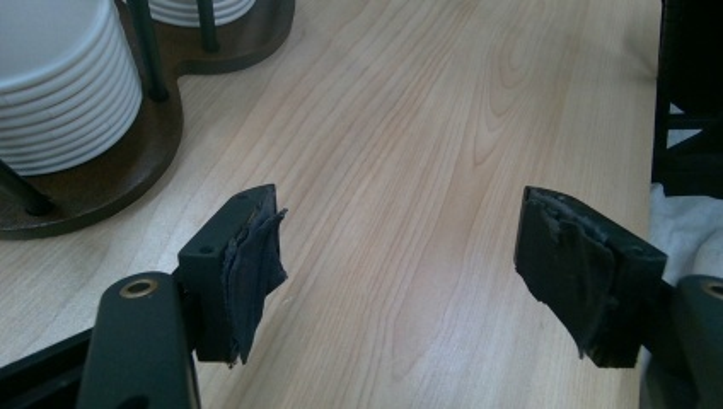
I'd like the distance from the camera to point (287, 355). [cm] approx. 14.9 cm
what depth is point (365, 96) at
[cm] approx. 21.5 cm
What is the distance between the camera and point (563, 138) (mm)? approx. 254 mm
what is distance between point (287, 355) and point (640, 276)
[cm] approx. 12.4 cm
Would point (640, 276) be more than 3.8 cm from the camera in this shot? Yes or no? yes
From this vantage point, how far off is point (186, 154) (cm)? approx. 16.9 cm
